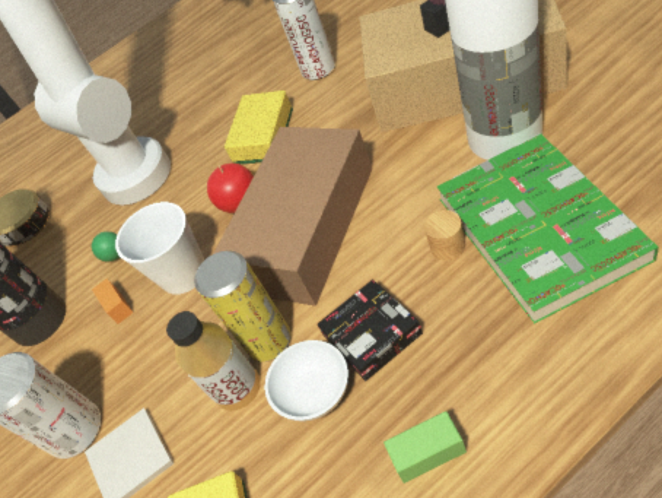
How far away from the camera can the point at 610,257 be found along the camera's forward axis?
2.045ft

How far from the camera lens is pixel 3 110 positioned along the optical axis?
1881mm

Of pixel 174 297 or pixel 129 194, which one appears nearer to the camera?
pixel 174 297

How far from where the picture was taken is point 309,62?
3.068 feet

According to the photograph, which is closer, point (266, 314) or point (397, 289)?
point (266, 314)

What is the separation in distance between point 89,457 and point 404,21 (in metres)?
0.634

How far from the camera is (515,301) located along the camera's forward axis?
65.0 centimetres

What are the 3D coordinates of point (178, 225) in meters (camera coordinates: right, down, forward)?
(-0.183, -0.028, 0.780)

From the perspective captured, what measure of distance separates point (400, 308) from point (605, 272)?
0.198 metres

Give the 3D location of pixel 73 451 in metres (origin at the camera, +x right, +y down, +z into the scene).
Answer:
(-0.269, 0.212, 0.675)

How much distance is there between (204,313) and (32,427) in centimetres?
21.5

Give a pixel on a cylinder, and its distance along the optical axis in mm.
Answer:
[445, 235], 675 mm

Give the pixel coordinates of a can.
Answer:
(16,216)

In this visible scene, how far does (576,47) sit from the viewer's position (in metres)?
0.849

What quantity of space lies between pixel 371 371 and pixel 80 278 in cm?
43.2

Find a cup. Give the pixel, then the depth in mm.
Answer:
[155, 238], 791 mm

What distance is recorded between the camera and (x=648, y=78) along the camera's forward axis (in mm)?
781

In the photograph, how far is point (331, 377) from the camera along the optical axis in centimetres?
65.1

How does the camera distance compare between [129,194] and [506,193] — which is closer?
[506,193]

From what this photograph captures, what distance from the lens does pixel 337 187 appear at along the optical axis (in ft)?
2.398

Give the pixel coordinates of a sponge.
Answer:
(257, 126)
